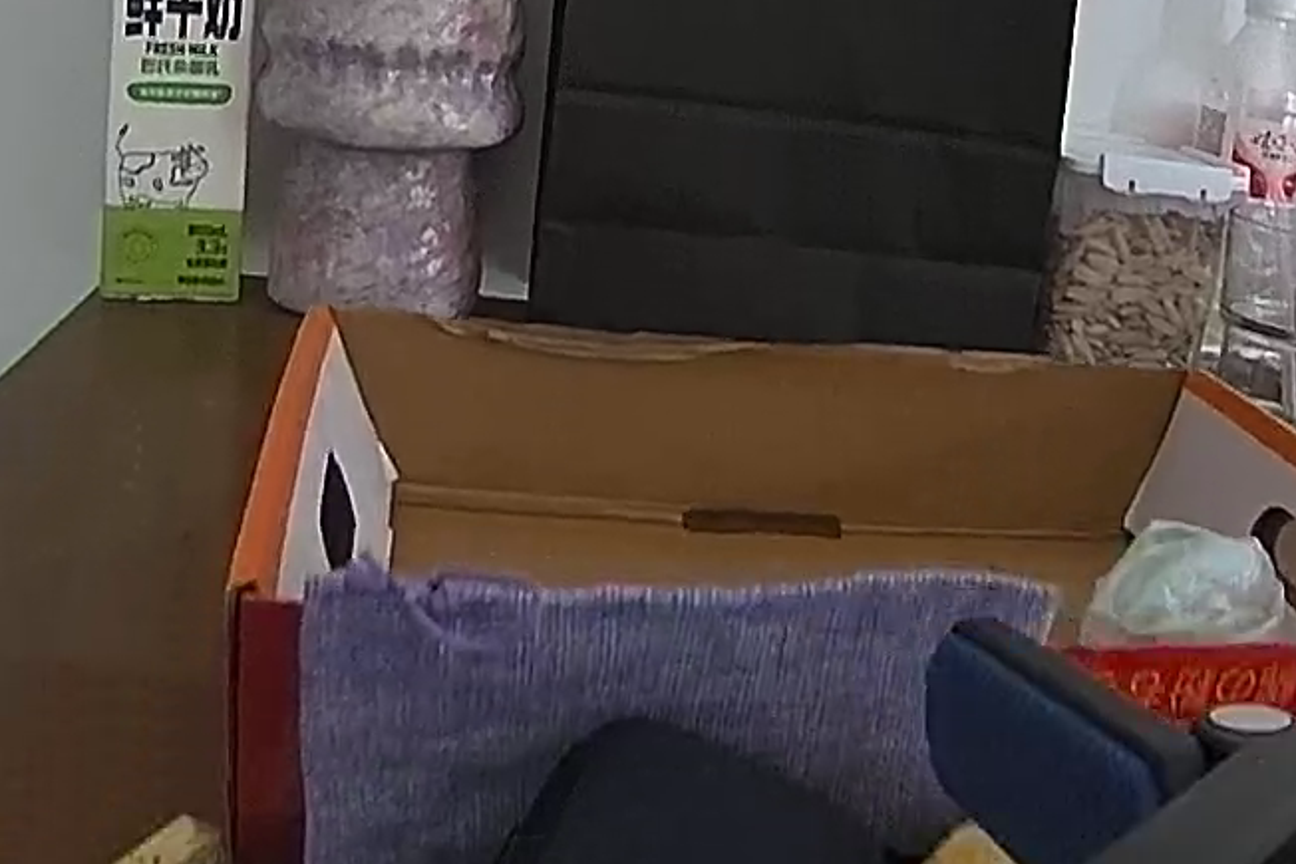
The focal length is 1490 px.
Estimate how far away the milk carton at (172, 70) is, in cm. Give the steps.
Physical span ≈ 6.9 cm
Opposite edges: (112, 67), (249, 74)
Span in the image = √((249 - 112)² + (74 - 67)²) = 137 px
Distance = focal length · physical span / span in the image = 1490 · 6.9 / 137 = 75.0 cm
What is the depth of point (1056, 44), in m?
0.67
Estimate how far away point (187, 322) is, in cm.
71.5
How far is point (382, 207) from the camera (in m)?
0.73
